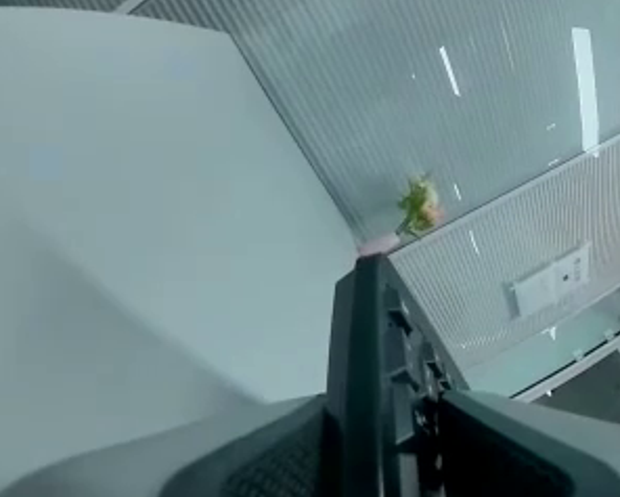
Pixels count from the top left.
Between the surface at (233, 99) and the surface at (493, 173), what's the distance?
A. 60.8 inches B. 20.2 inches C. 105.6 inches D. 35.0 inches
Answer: D
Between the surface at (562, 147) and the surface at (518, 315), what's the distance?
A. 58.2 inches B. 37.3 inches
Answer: B
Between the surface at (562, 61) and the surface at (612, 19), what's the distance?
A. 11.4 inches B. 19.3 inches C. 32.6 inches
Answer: A
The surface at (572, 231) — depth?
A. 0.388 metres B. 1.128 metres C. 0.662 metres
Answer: B
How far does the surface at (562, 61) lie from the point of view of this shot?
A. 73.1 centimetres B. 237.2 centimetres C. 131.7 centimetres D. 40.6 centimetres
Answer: A
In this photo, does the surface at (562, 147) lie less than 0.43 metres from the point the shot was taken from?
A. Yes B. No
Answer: B
